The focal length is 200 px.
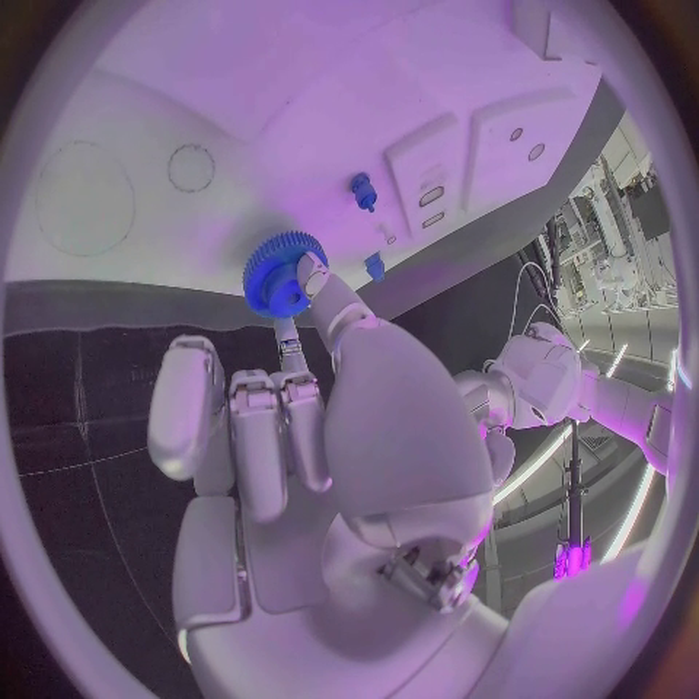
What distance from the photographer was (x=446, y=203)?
15.5 centimetres

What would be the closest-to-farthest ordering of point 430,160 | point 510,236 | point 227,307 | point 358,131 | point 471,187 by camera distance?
point 358,131, point 430,160, point 471,187, point 227,307, point 510,236

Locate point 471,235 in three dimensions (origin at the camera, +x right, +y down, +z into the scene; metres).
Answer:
(0.195, -0.140, 0.246)

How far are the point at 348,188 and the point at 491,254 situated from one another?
0.434 metres

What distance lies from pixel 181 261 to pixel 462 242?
35.1 centimetres

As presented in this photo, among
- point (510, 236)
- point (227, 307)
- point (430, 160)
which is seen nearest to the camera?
point (430, 160)

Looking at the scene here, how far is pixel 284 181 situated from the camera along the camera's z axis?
96mm

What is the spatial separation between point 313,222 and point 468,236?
0.249m

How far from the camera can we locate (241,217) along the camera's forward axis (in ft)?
0.343

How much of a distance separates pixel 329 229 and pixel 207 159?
0.104 m

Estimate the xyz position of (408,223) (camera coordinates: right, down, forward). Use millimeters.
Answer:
(63, -98, 172)

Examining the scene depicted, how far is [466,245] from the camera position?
0.916 ft

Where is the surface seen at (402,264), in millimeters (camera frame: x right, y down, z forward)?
(85, -99, 269)

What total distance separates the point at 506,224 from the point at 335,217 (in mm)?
317

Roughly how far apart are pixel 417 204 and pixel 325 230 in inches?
3.21

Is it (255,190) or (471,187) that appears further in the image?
(471,187)

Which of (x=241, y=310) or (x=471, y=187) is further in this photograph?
(x=241, y=310)

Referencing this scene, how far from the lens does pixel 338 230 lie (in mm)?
158

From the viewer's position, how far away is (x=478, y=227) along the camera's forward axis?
22.9 cm

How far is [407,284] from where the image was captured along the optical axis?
1.208ft

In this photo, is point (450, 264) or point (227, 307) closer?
point (227, 307)

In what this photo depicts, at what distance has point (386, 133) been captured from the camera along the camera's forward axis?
0.282 feet

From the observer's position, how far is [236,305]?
0.194 metres
